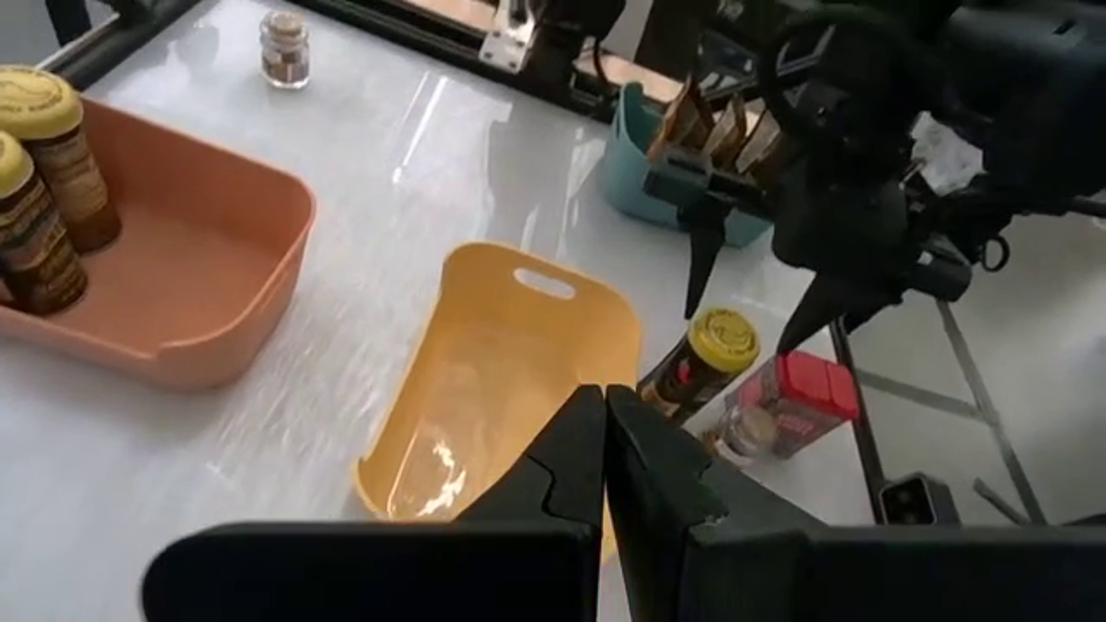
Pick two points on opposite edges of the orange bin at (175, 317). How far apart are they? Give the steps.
Physical size ≈ 15.2 cm
Edges: (121, 368), (205, 143)
Apparent size = sqrt((205 - 121)^2 + (368 - 143)^2) = 240 px
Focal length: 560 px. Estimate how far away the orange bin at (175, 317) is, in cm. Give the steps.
Distance = focal length * physical size / apparent size = 560 * 15.2 / 240 = 35.5 cm
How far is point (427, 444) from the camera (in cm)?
37.4
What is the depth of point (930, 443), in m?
1.850
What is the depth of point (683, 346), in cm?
39.0
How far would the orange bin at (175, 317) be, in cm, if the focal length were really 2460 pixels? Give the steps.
Distance = focal length * physical size / apparent size = 2460 * 15.2 / 240 = 155.8 cm
